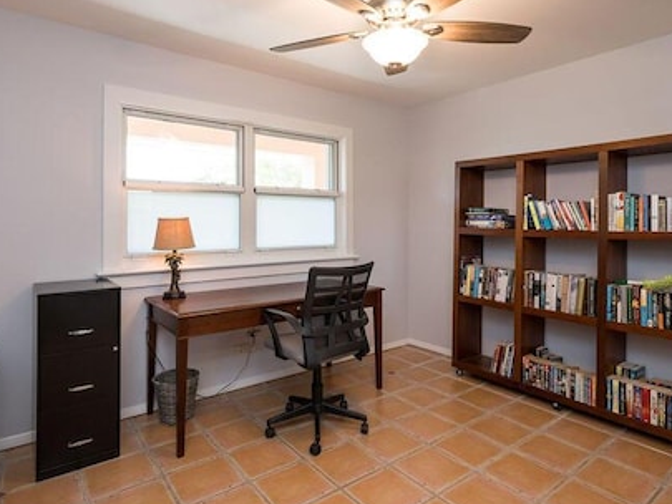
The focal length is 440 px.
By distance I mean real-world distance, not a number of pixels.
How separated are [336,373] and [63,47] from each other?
9.89ft

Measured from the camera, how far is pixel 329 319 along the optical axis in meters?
2.74

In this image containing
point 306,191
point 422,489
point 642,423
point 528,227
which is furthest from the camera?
point 306,191

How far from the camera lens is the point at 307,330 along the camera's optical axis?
8.56ft

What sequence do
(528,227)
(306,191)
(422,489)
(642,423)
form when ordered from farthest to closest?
1. (306,191)
2. (528,227)
3. (642,423)
4. (422,489)

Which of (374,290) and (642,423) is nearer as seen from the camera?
(642,423)

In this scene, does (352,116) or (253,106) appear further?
(352,116)

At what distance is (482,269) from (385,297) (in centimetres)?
112

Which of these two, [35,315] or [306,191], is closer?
[35,315]

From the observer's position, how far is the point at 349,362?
161 inches

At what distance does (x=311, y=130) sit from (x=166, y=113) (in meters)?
1.19

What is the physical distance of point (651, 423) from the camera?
2.62m

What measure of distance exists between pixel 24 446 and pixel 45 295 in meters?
1.01

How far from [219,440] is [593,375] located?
2394 millimetres

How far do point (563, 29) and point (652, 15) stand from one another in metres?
0.47

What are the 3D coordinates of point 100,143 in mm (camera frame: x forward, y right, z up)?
(2798, -1485, 697)

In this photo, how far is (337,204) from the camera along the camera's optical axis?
4060mm

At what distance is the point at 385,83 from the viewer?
12.0 feet

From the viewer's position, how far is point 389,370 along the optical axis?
3834 mm

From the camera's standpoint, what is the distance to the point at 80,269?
9.18 ft

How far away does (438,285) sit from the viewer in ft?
14.0

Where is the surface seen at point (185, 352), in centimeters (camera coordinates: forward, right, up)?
(256, -84, -55)

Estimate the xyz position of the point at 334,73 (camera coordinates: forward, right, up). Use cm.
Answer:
(339, -1, 142)
